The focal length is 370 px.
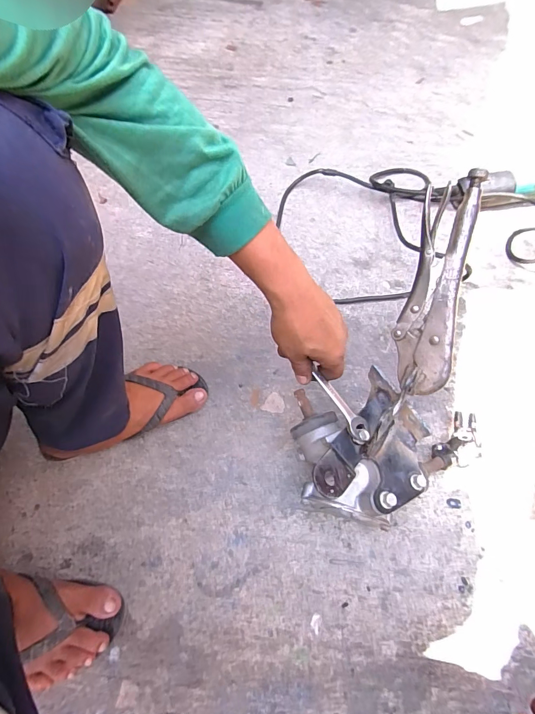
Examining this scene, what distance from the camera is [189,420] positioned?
1.898 feet

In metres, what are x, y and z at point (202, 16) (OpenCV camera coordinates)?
(-0.199, -1.050, 1.150)

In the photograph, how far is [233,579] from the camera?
485mm

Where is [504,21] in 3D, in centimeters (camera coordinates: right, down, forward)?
(76.3, -107.8, 120.1)

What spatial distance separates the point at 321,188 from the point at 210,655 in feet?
2.748

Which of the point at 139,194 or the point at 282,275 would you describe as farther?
the point at 282,275

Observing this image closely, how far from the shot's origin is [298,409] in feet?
1.922

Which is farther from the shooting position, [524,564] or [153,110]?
[524,564]

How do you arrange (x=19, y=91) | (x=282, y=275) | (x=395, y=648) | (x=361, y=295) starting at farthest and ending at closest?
(x=361, y=295) > (x=395, y=648) > (x=282, y=275) > (x=19, y=91)

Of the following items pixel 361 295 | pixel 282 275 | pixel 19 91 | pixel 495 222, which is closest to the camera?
pixel 19 91

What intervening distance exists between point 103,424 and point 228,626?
0.966 ft

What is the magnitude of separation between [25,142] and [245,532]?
482mm

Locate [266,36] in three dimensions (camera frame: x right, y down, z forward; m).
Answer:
(-0.003, -0.951, 1.107)

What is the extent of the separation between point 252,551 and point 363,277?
50.4 cm

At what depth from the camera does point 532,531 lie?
50.6 centimetres

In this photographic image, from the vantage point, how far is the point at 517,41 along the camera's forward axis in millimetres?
1192

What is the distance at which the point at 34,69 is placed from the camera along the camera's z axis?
0.193m

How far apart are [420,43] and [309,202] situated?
31.08 inches

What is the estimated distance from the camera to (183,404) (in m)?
0.560

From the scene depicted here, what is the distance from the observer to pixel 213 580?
1.590 ft

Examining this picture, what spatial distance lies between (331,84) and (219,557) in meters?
1.146

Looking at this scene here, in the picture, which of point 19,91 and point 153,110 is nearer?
point 19,91

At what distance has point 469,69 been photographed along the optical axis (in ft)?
3.452
